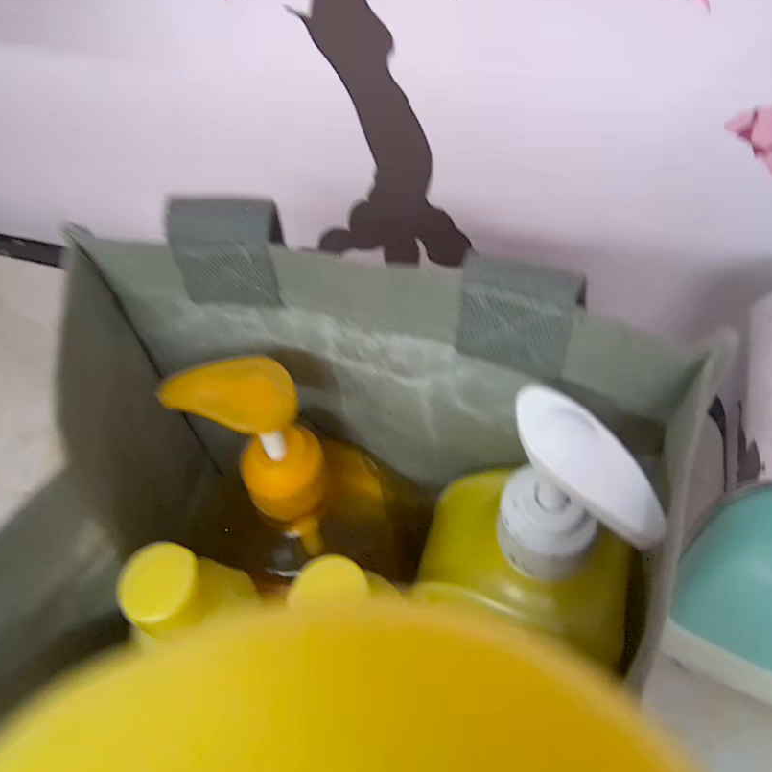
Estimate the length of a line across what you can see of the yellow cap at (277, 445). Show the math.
Real size ≈ 7.6 cm
Edge pixels: (204, 365), (325, 497)
Size in the image = sqrt((325 - 204)^2 + (497 - 365)^2) = 179 px
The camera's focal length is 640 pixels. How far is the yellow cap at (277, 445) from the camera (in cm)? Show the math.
Depth = focal length * real size / size in the image = 640 * 7.6 / 179 = 27.2 cm
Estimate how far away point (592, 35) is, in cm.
42.1
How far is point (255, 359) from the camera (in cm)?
26.4
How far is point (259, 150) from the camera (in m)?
0.57
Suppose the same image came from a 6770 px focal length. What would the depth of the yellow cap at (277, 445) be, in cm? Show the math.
Depth = focal length * real size / size in the image = 6770 * 7.6 / 179 = 287.4 cm
